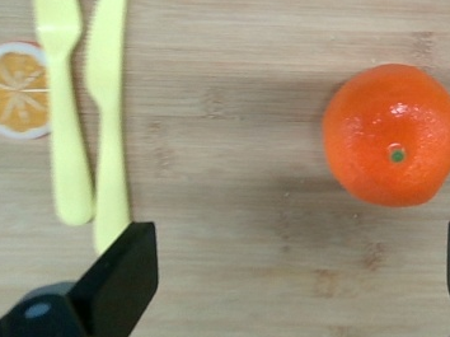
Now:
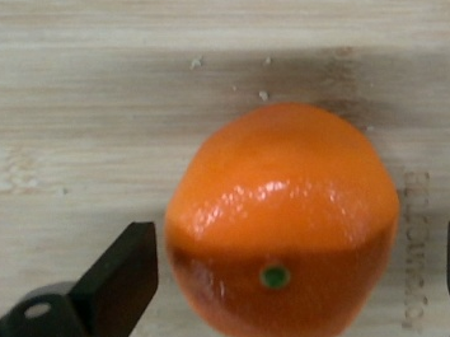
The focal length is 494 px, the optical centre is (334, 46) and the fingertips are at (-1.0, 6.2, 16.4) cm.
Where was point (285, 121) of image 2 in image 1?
[397, 72]
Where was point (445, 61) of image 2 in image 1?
out of view
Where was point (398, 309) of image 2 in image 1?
out of view
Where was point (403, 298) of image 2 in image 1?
out of view
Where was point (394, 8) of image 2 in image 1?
out of view
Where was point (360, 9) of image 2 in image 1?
[438, 8]
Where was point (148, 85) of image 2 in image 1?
[299, 51]
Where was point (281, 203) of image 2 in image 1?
[402, 115]
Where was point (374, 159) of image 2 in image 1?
out of view
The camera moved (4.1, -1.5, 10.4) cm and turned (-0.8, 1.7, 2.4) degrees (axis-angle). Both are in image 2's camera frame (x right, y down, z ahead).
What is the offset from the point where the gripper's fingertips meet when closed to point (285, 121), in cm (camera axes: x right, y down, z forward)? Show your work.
Same point in image 1: (397, 72)
Lens distortion: small
Without the rotation = (397, 72) rotated by (0.8, -1.7, -2.4) degrees = (383, 63)
Shift in x = 383 - 285 = 98 px
Pixels from centre = 383 - 334 = 49 px
Depth = (focal length * move right - pixels from centre * move ahead) / shift = (494 * 4.1 - 49 * 10.4) / 98 = (2025.4 - 509.6) / 98 = 1515.8 / 98 = 15.5 cm
Right of the camera = (x - centre x) * depth / focal length = (285 - 334) * 15.5 / 494 = -1.5 cm
Down from the camera = (y - centre y) * depth / focal length = (121 - 46) * 15.5 / 494 = 2.4 cm
Offset = (right, down, depth) - fingertips = (-1.5, 2.4, 15.5) - (-1.0, 6.2, 16.4) = (-0.5, -3.8, -0.9) cm
Would closing now pinch that exact spot? no
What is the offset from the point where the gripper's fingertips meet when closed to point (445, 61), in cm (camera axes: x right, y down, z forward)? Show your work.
Same point in image 1: out of view, so can't triangulate
Estimated depth ≈ 18.9 cm
Right of the camera = (x - centre x) * depth / focal length = (445 - 334) * 18.9 / 494 = 4.2 cm
Down from the camera = (y - centre y) * depth / focal length = (61 - 46) * 18.9 / 494 = 0.6 cm
Offset = (right, down, depth) - fingertips = (4.2, 0.6, 18.9) - (-1.0, 6.2, 16.4) = (5.2, -5.6, 2.5) cm
Would closing now pinch that exact spot? no
